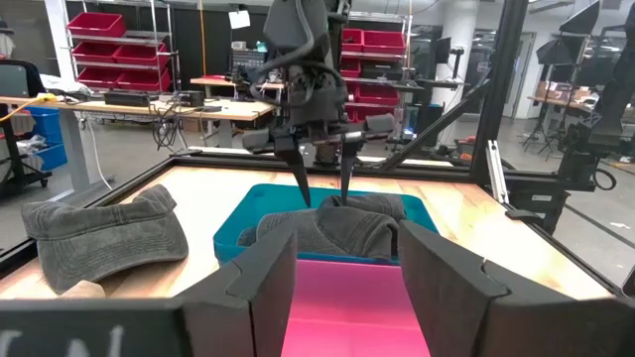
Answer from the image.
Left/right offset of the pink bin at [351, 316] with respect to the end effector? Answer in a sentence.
Seen from the wrist camera, the pink bin at [351, 316] is offset from the fingertips by 2.3 centimeters right.
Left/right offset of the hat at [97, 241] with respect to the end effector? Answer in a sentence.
Seen from the wrist camera, the hat at [97, 241] is offset from the fingertips by 27.2 centimeters left.
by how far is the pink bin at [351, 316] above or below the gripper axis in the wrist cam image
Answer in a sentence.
To line the gripper up with the pink bin at [351, 316] in its own frame, it must move 19.7 centimeters down.
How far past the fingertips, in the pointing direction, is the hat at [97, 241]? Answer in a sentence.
Along where the gripper points, the separation between its tips and the hat at [97, 241] is 22.9 centimeters.
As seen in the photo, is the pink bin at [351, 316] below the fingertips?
Yes.
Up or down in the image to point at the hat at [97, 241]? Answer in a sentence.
As shown by the wrist cam, the gripper reaches the hat at [97, 241] in aim by moving down.
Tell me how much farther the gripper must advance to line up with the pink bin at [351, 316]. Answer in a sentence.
For the fingertips to be even with the pink bin at [351, 316], the arm must advance 17.6 centimeters.
